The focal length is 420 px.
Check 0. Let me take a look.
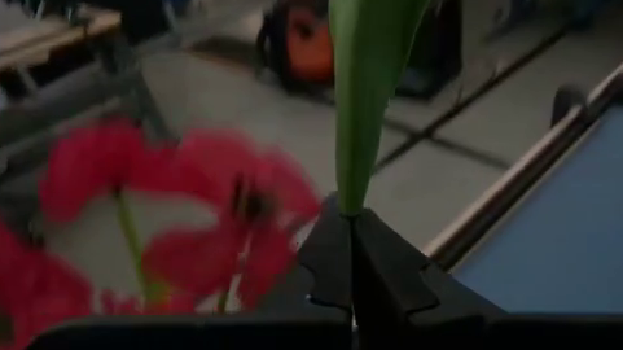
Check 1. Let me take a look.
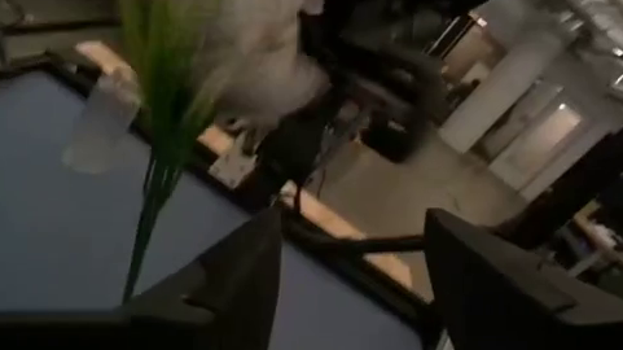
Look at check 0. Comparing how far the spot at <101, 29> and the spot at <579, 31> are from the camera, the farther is the spot at <579, 31>.
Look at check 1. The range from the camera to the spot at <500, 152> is five hundred thirty centimetres.
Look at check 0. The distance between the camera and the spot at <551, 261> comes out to forty-five centimetres.
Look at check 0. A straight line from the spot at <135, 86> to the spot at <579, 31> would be two hundred ninety-six centimetres long.
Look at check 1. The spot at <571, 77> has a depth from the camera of four hundred eighty-two centimetres.
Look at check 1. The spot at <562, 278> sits seven centimetres from the camera.
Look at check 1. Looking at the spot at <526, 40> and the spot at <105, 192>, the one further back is the spot at <526, 40>.
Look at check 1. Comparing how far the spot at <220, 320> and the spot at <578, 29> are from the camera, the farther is the spot at <578, 29>.
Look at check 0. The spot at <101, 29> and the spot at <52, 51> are twenty-eight centimetres apart.
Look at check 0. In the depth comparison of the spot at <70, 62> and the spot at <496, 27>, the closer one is the spot at <70, 62>.
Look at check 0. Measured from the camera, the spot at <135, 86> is two hundred fifty centimetres away.
